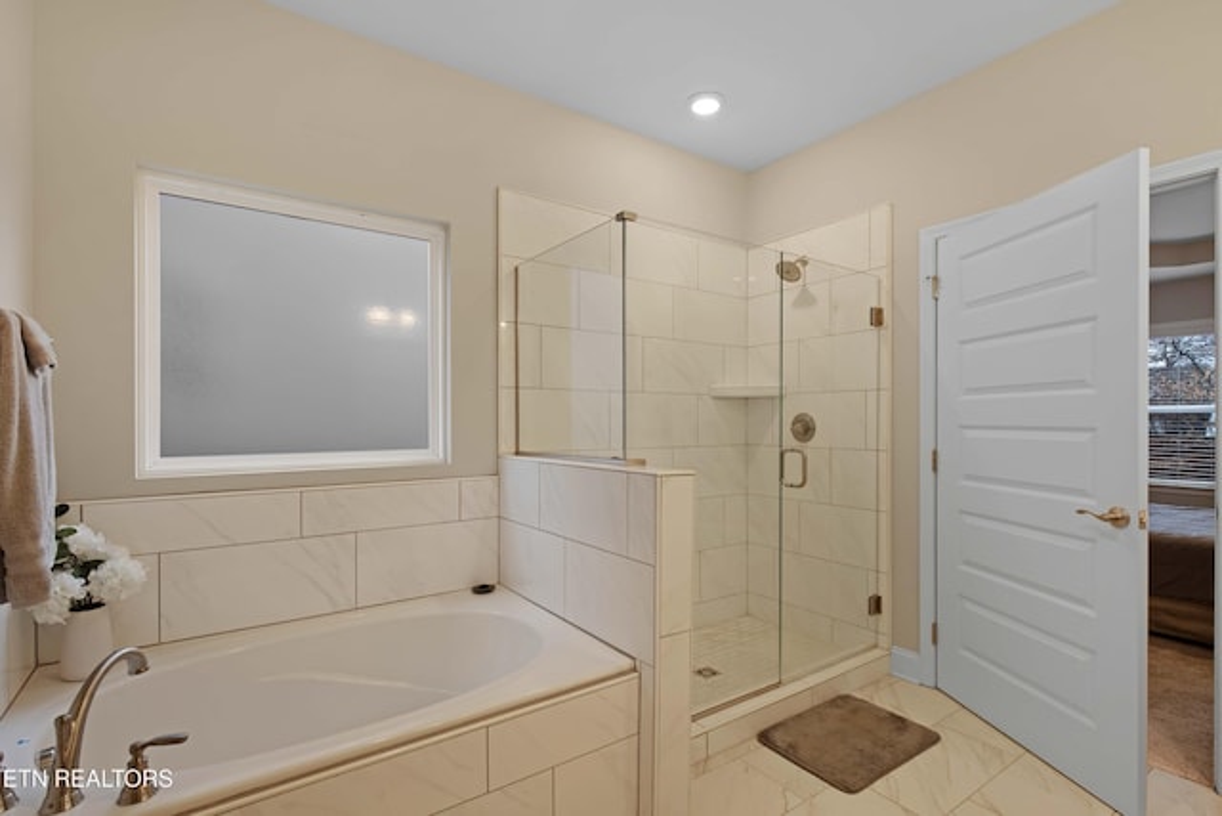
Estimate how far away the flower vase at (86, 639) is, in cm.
162.2
